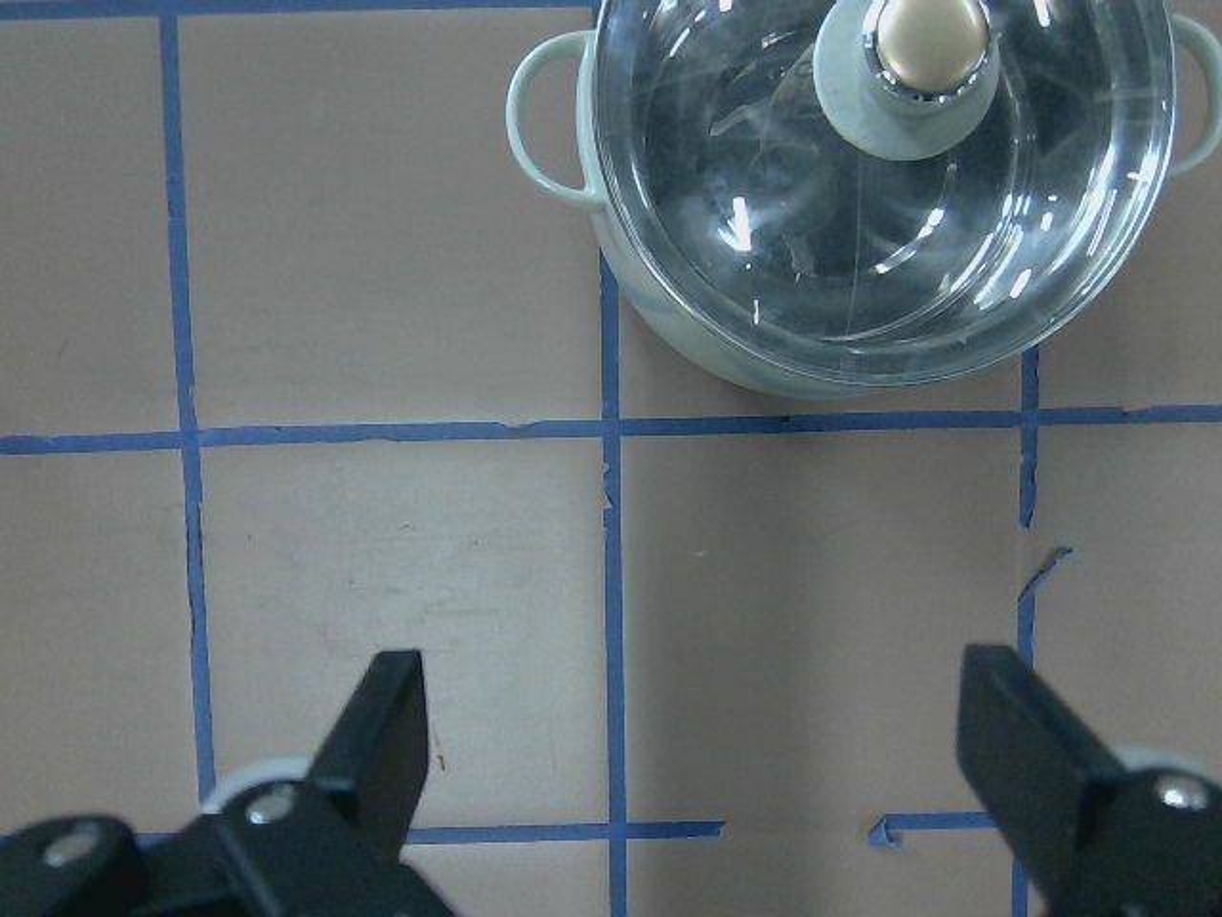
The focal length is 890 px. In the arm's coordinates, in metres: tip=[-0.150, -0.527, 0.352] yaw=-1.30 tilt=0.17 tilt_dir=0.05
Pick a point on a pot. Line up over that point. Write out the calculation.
Pot: at (846, 195)
Going straight down, the gripper lands at: (640, 497)
Gap right in the picture ≈ 0.092 m
Gap up in the picture ≈ 0.142 m
Picture right, in the arm's axes = (cos(yaw), sin(yaw)) = (cos(-1.30), sin(-1.30)) = (0.267, -0.964)
Picture up, in the arm's axes = (-sin(yaw), cos(yaw)) = (0.964, 0.267)
Move = gap right · picture right + gap up · picture up = 0.092 · (0.267, -0.964) + 0.142 · (0.964, 0.267) = (0.161, -0.051) m
Target = tip + move = (-0.150, -0.527) + (0.161, -0.051) = (0.011, -0.578) m
Distance to move = √(0.161² + (-0.051)²) = 0.169 m
Lined up already (within 0.02 m)? 0.169 ≥ 0.02, so no
